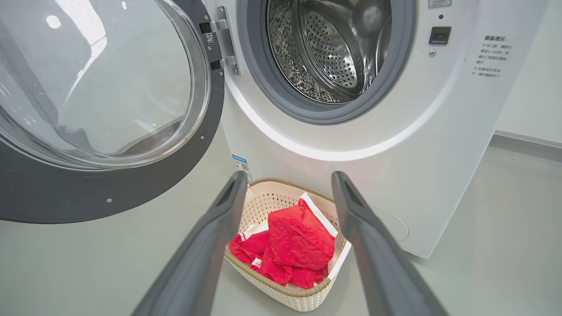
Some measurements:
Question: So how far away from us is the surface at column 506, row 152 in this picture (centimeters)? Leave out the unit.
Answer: 77.7

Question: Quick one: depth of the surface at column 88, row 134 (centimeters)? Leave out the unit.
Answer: 33.8

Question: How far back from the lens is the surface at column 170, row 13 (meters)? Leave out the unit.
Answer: 0.363

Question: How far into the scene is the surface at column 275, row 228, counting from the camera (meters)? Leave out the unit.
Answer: 0.442

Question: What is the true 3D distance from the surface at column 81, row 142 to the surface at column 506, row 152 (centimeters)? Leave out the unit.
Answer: 124.9

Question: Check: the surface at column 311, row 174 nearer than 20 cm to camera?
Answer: No

